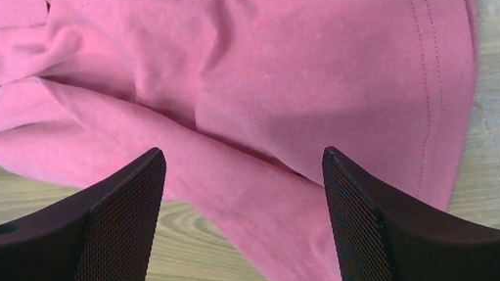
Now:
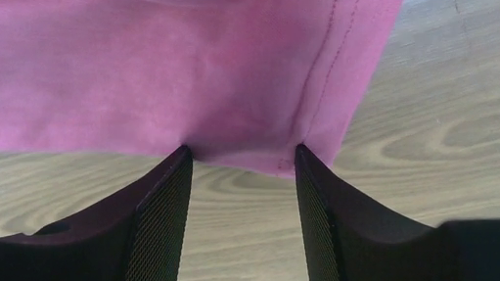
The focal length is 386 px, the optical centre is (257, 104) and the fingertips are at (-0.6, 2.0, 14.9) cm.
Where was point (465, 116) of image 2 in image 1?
out of view
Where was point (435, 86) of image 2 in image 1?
[476, 184]
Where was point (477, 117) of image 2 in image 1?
out of view
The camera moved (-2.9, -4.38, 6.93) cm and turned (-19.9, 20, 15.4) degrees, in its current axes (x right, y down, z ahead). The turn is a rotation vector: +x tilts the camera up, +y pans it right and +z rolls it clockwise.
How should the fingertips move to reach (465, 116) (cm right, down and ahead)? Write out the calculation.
Same point in image 1: out of view, so can't triangulate
Estimated depth ≈ 14.1 cm
Right of the camera = (x − centre x) × depth / focal length = (465 − 257) × 14.1 / 386 = 7.6 cm
Down from the camera = (y − centre y) × depth / focal length = (116 − 104) × 14.1 / 386 = 0.4 cm
Offset = (right, down, depth) − fingertips = (7.6, 0.4, 14.1) − (-0.6, 2.0, 14.9) = (8.2, -1.6, -0.8) cm
If I closed now, would that point be between the fingertips? no
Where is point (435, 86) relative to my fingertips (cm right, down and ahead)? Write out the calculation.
Same point in image 1: (476, 184)
Lens distortion: small
With the camera's turn undone = (476, 184) rotated by (19.9, -20, -15.4) degrees = (318, 10)
Shift in x = 318 − 435 = -117 px
Pixels from centre = 318 − 257 = 61 px
Depth = (focal length × move right − pixels from centre × move ahead) / shift = (386 × (-2.9) − 61 × 6.93) / (-117) = (-1119.4 − 422.73) / (-117) = -1542.13 / (-117) = 13.2 cm
Right of the camera = (x − centre x) × depth / focal length = (435 − 257) × 13.2 / 386 = 6.1 cm
Down from the camera = (y − centre y) × depth / focal length = (86 − 104) × 13.2 / 386 = -0.6 cm
Offset = (right, down, depth) − fingertips = (6.1, -0.6, 13.2) − (-0.6, 2.0, 14.9) = (6.7, -2.6, -1.7) cm
If I closed now, would that point be between the fingertips? no
